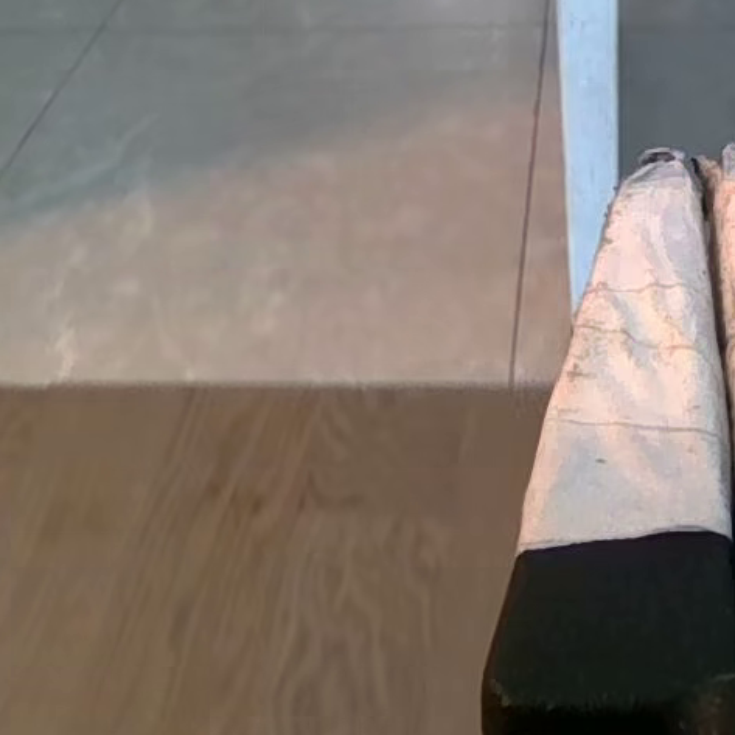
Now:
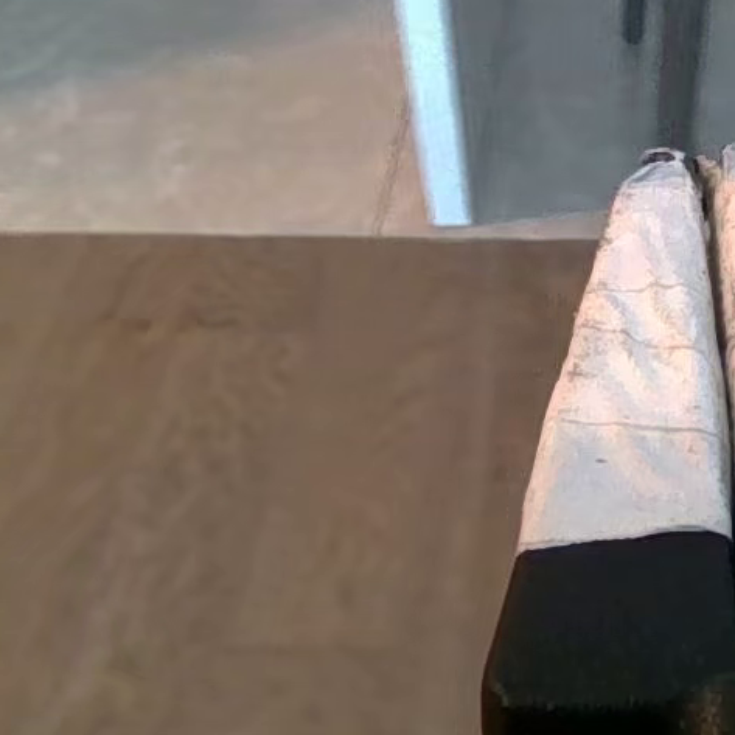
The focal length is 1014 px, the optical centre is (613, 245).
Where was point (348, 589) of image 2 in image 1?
out of view
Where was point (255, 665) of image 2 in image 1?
out of view
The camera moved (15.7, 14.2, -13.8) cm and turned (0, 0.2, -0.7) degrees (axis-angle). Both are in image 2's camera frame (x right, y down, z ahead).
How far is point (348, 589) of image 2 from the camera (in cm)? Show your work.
In image 1: out of view, so can't triangulate
Depth ≈ 82.0 cm
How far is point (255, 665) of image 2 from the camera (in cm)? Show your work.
In image 1: out of view, so can't triangulate
Depth ≈ 77.4 cm
